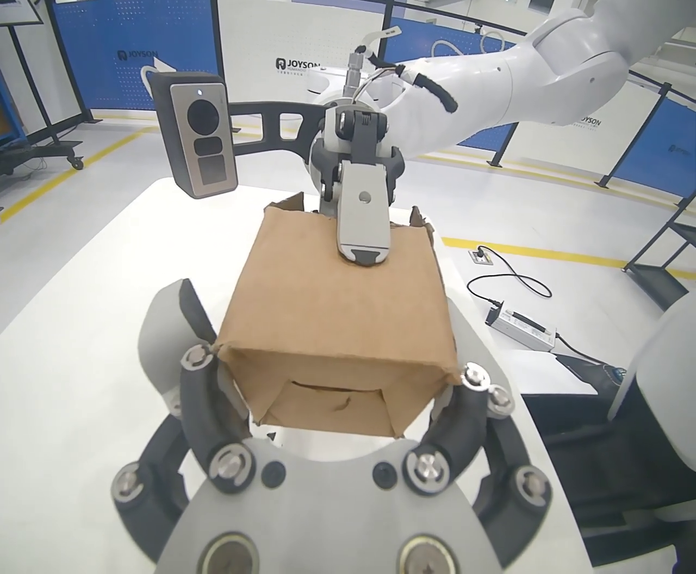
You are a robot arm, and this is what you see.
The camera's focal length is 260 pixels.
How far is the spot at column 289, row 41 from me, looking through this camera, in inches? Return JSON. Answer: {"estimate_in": 83.3}
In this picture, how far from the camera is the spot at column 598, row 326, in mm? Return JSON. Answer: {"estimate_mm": 1248}
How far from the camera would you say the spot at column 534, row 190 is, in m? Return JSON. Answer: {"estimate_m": 2.408}
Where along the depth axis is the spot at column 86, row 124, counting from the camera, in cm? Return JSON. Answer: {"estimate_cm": 246.0}
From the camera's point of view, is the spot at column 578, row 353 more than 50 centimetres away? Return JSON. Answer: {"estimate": true}
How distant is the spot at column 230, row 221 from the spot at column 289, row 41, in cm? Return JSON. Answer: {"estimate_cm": 262.5}
